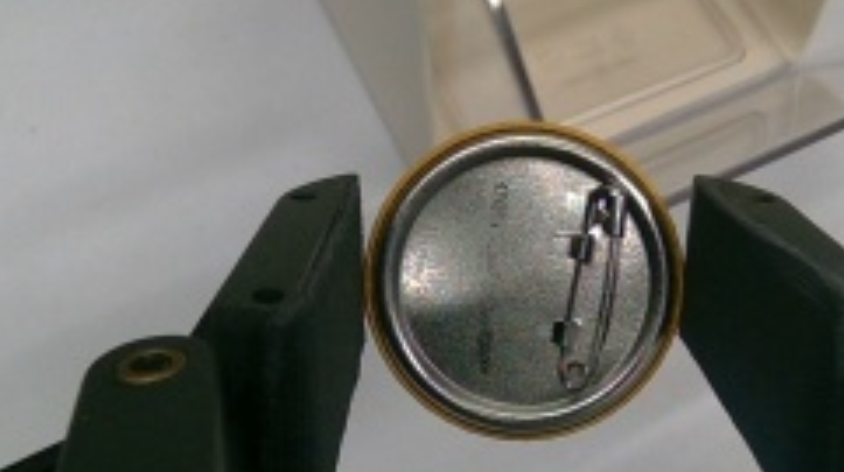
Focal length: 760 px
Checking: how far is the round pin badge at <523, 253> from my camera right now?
0.11 m
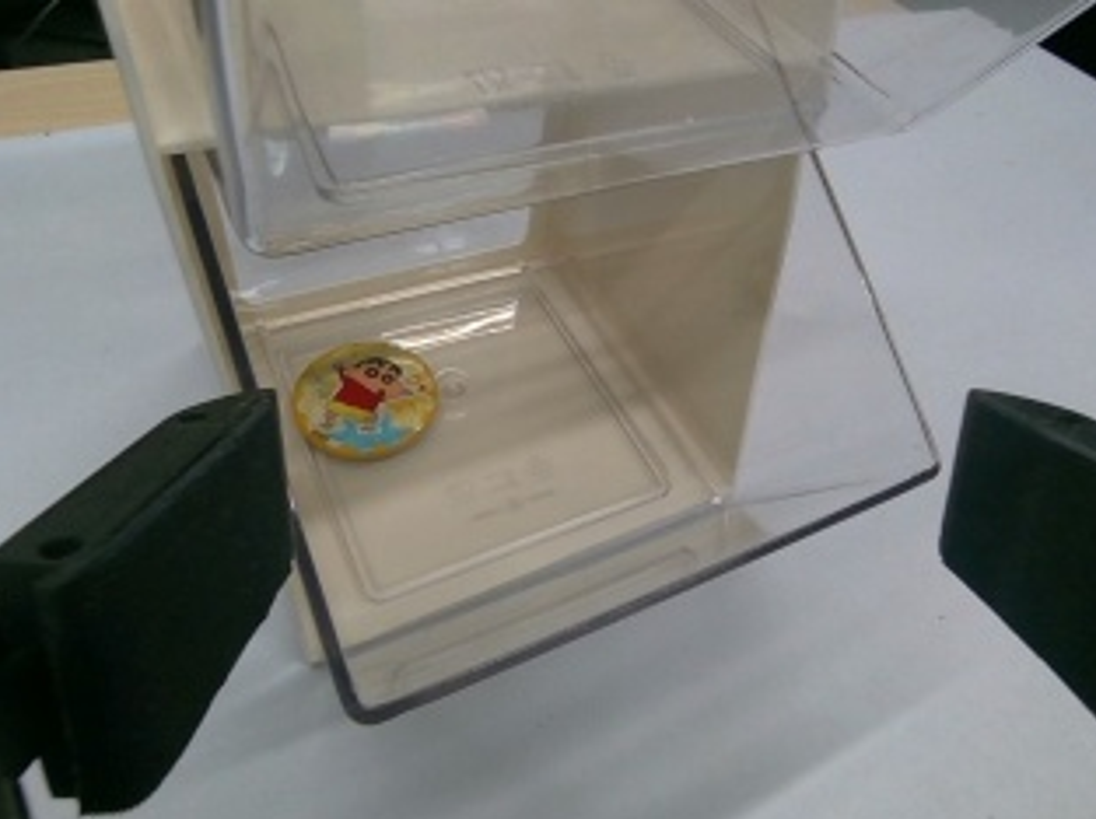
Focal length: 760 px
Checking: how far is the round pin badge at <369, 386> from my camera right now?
0.24 m
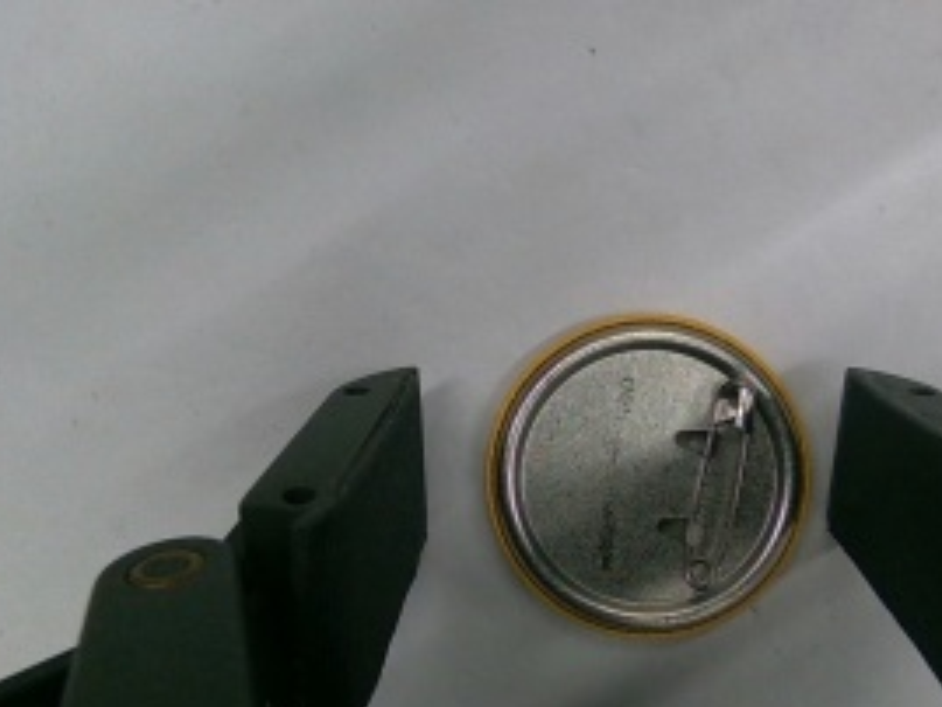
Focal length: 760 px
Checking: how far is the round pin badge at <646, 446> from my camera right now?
0.11 m
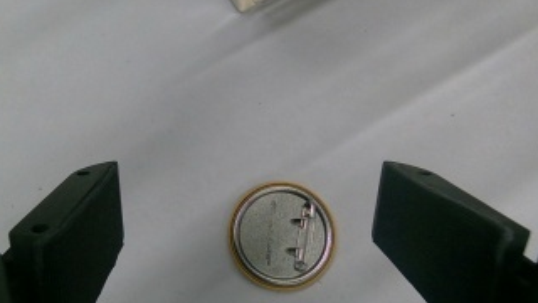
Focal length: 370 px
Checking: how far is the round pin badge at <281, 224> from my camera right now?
0.15 m
